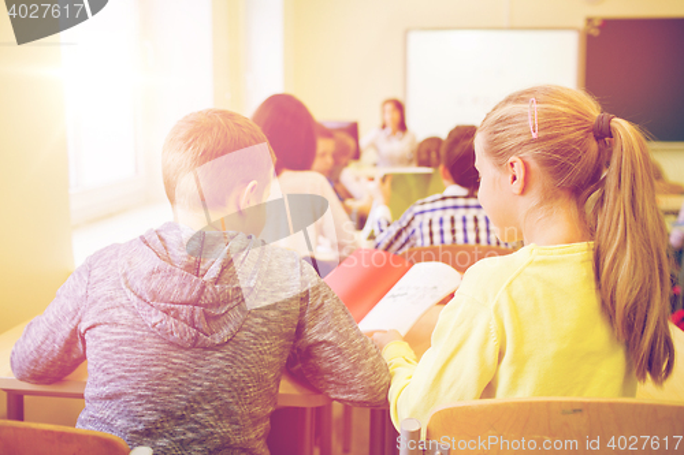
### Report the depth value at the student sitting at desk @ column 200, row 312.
Roughly 1042 mm from the viewpoint.

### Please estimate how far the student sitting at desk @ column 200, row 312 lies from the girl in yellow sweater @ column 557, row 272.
They're about 468 mm apart.

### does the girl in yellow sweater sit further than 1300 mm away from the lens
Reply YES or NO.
NO

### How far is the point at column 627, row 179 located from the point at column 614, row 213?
Straight line: 46 mm.

